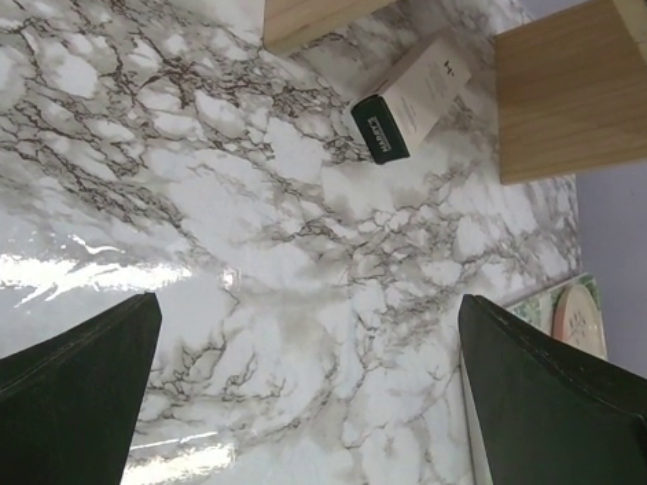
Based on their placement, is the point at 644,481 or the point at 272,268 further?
the point at 272,268

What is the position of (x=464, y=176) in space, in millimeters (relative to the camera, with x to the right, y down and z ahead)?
(155, -72, 585)

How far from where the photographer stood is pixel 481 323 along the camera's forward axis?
0.13 metres

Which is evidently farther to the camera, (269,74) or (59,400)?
(269,74)

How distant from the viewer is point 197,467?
0.30 metres

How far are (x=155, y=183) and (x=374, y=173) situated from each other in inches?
8.27

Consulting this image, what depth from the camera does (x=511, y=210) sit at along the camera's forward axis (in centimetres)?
67.0

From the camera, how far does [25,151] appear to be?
0.824 feet

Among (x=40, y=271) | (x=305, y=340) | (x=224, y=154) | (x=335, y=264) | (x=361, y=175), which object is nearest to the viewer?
(x=40, y=271)

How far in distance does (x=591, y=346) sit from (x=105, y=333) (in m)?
0.84

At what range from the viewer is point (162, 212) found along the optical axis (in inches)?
11.90

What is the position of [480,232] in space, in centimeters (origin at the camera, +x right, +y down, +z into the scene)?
(17.5, -1.1, 59.7)

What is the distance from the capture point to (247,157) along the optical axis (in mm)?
354

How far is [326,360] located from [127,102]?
0.716 feet

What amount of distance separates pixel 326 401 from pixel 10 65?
0.924 ft

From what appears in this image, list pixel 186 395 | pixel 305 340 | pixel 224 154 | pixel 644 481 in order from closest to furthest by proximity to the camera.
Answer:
1. pixel 644 481
2. pixel 186 395
3. pixel 224 154
4. pixel 305 340

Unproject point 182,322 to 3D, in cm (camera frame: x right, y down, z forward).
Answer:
(-8.0, 4.5, 30.5)

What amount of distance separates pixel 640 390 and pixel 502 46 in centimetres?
68.6

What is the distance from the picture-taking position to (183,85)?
321 mm

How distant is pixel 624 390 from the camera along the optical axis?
0.267 feet

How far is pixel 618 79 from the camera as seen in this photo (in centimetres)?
57.6

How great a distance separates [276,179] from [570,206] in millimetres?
640

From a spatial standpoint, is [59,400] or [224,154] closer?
[59,400]
